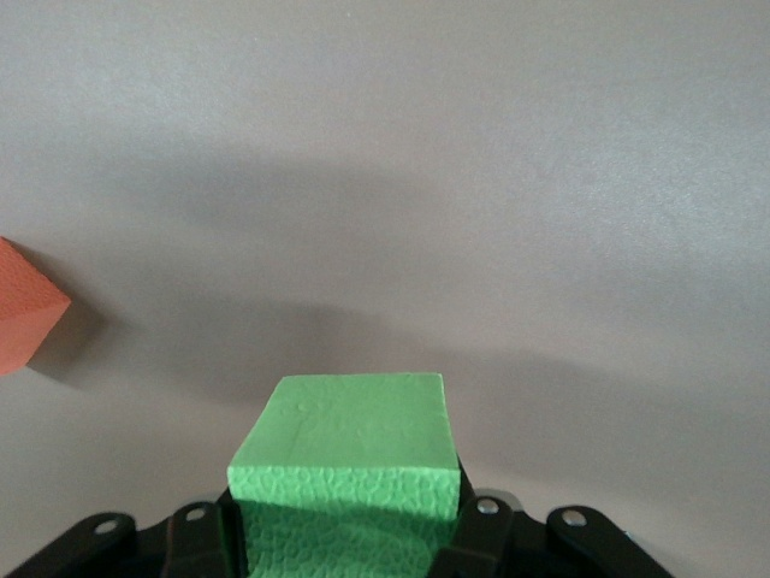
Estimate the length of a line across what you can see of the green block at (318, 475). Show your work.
Real span ≈ 5.9 cm
Edges: (227, 475), (458, 475)
Span in the image = 458 - 227 = 231 px
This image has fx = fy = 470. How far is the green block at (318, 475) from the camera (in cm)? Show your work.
Depth = focal length × real span / span in the image = 470 × 5.9 / 231 = 12.0 cm
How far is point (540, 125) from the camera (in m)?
0.23
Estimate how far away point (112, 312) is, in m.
0.28
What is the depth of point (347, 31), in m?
0.23
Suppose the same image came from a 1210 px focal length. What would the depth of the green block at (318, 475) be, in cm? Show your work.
Depth = focal length × real span / span in the image = 1210 × 5.9 / 231 = 30.9 cm
